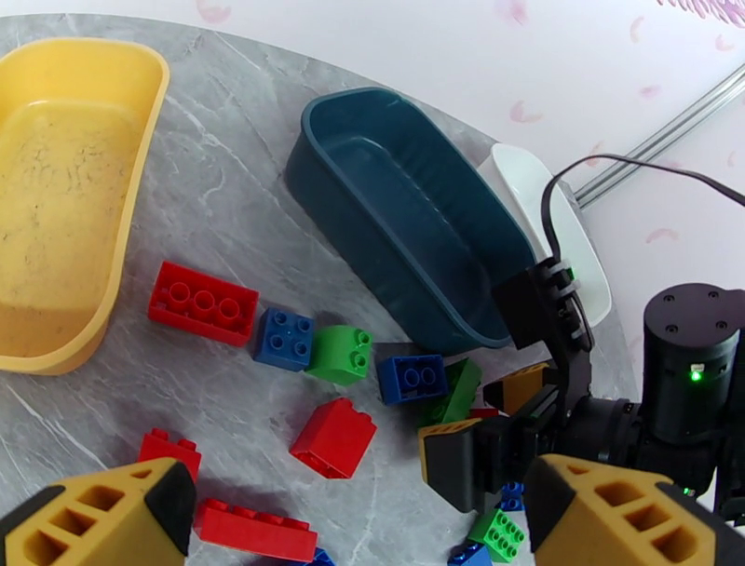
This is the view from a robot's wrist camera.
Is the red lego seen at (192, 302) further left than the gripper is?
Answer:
yes
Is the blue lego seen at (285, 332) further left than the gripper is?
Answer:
yes
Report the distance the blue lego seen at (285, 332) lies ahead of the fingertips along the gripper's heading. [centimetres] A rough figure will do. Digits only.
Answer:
15
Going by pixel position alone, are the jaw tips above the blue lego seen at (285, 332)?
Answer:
no
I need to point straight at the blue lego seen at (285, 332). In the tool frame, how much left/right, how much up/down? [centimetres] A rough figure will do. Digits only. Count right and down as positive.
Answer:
(-5, 5)
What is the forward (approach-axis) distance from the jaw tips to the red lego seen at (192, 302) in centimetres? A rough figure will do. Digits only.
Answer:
13
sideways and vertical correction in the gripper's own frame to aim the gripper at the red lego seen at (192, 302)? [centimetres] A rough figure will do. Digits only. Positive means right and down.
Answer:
(-10, 2)
